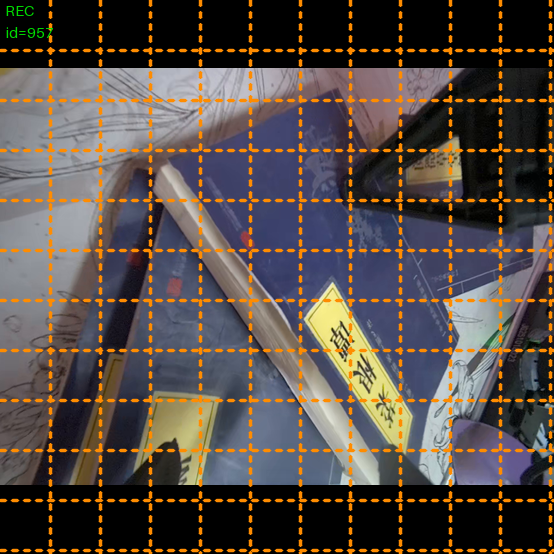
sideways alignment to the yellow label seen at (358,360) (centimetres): right by 4.5
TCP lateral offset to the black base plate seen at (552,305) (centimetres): right by 29.3
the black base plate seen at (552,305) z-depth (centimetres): 29.1
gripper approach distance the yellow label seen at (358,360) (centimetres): 6.0
